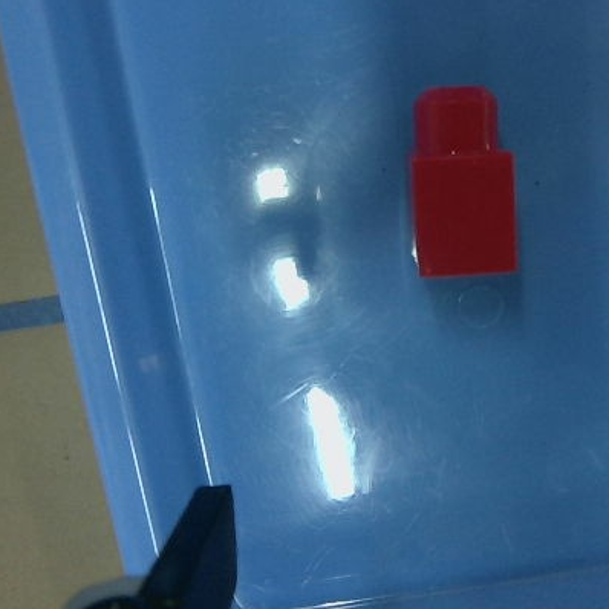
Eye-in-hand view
Q: Please state the horizontal and vertical adjustment that aligns the gripper's axis with the red block. Answer in millimeters. Tell me briefly.
A: Shift 9 mm to the right and 64 mm up.
Q: Forward distance along the gripper's pointing direction, fingertips to the red block, in millimeters? Tell me briefly.
A: About 61 mm.
